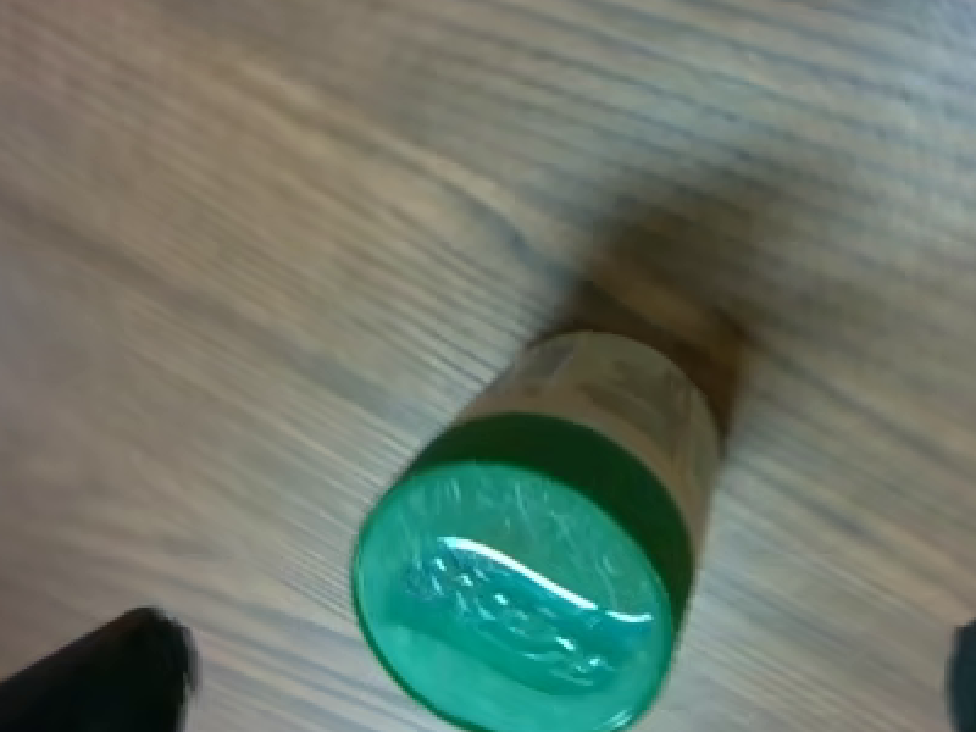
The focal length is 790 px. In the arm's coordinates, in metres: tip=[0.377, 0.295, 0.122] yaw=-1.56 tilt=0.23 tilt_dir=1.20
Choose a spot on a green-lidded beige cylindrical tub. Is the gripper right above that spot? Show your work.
Green-lidded beige cylindrical tub: pixel (530, 538)
Going straight down, the gripper lands at: (691, 340)
Gap right in the image ≈ -0.020 m
Gap up in the image ≈ -0.013 m
Image right, in the arm's axes = (cos(yaw), sin(yaw)) = (cos(-1.56), sin(-1.56)) = (0.011, -1.000)
Image up, in the arm's axes = (-sin(yaw), cos(yaw)) = (1.000, 0.011)
Move = gap right × image right + gap up × image up = -0.020 × (0.011, -1.000) + (-0.013) × (1.000, 0.011) = (-0.013, 0.020) m
Target = tip + move = (0.377, 0.295) + (-0.013, 0.020) = (0.364, 0.315) m
Distance to move = √((-0.013)² + 0.020²) = 0.024 m
Lined up (within 0.02 m)? 0.024 ≥ 0.02, so no
